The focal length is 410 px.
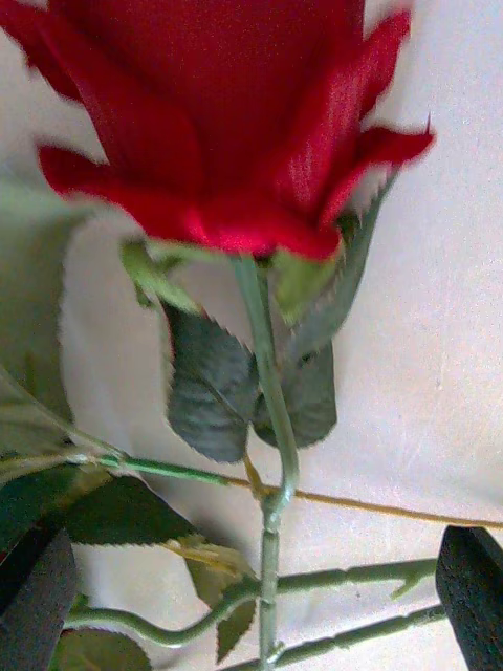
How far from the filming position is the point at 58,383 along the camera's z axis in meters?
0.140

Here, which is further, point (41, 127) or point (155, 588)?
point (155, 588)

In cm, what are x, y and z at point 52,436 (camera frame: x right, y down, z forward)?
(-6.2, 3.2, 13.2)

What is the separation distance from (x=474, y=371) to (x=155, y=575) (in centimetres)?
15.6

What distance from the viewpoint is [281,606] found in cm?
18.0

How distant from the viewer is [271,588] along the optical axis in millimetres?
175

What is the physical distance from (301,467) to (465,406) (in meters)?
0.061

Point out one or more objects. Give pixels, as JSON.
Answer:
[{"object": "green stem", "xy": [281, 420]}]

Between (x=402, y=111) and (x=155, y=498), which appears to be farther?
(x=155, y=498)

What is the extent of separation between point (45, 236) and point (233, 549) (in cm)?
13.9

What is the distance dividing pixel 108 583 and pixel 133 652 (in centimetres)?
3.4

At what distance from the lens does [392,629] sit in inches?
6.97

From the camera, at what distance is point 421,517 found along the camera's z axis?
0.155 m

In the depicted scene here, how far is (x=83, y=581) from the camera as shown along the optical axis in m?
0.189

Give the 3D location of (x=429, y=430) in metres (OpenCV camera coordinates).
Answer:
(0.063, 0.032, 0.142)

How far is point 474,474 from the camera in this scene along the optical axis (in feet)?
0.479

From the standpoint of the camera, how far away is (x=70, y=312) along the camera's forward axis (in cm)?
14.2
